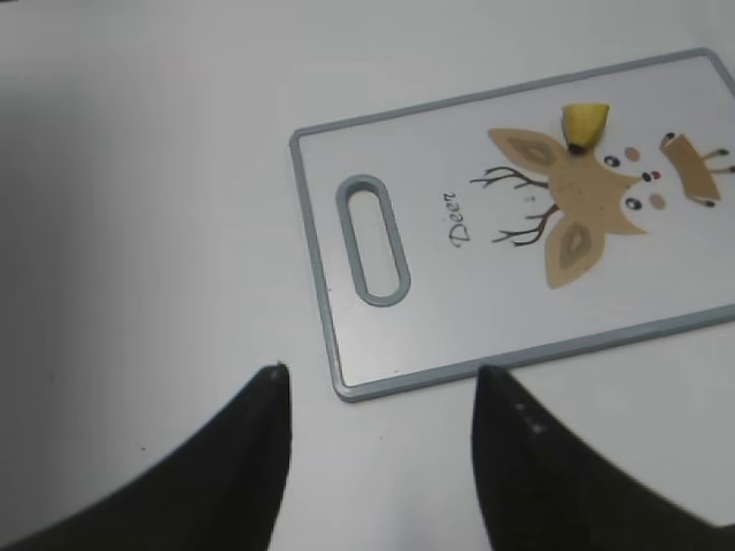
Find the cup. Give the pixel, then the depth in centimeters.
not found
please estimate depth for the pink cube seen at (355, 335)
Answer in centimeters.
not in the image
